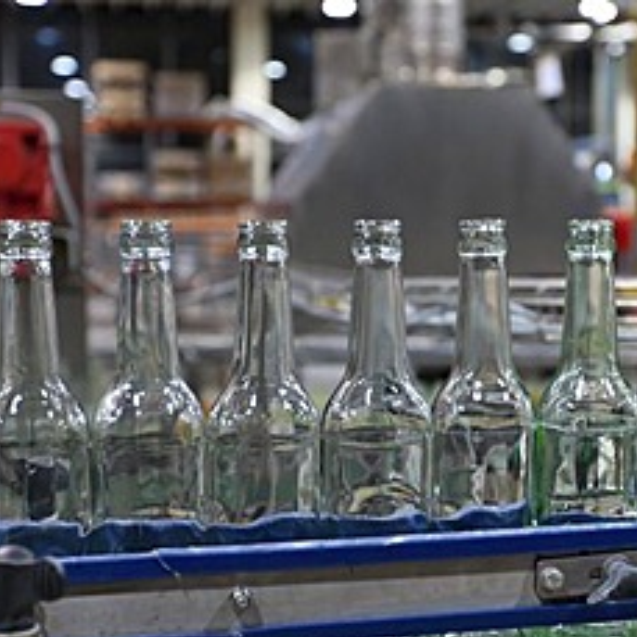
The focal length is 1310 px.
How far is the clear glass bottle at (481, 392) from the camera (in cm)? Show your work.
Edge pixels: (489, 218), (481, 528)
True size ≈ 17.4 cm
Size in pixels = √((489 - 481)² + (528 - 218)²) = 310 px
Depth = focal length × true size / size in pixels = 1310 × 17.4 / 310 = 73.5 cm
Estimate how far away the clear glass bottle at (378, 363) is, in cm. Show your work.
Edge pixels: (376, 219), (374, 522)
True size ≈ 16.7 cm
Size in pixels = √((376 - 374)² + (522 - 219)²) = 303 px
Depth = focal length × true size / size in pixels = 1310 × 16.7 / 303 = 72.2 cm
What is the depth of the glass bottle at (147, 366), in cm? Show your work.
Edge pixels: (147, 219), (147, 519)
True size ≈ 16.2 cm
Size in pixels = 519 - 219 = 300 px
Depth = focal length × true size / size in pixels = 1310 × 16.2 / 300 = 70.7 cm
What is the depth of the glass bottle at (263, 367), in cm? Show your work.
Edge pixels: (267, 219), (260, 521)
True size ≈ 16.4 cm
Size in pixels = √((267 - 260)² + (521 - 219)²) = 302 px
Depth = focal length × true size / size in pixels = 1310 × 16.4 / 302 = 71.1 cm
